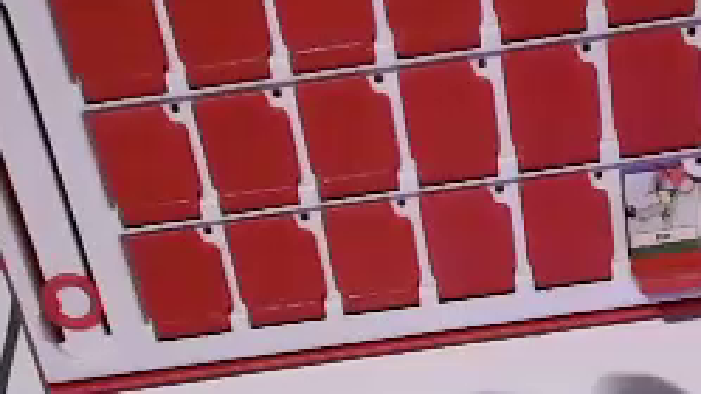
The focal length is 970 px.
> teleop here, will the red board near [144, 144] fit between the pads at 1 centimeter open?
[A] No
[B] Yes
[A]
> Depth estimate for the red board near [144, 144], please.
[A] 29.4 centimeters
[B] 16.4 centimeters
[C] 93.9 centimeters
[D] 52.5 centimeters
[A]
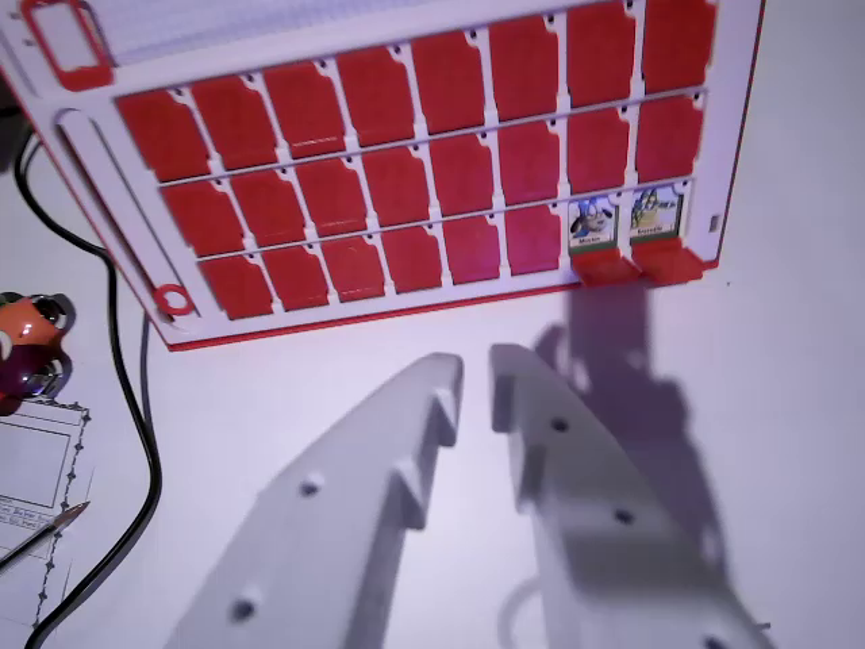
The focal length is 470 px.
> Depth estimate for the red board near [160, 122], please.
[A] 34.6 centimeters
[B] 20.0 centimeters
[B]
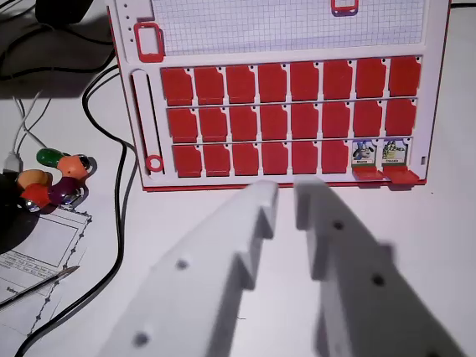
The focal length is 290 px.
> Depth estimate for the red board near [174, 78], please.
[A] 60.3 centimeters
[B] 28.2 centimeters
[B]
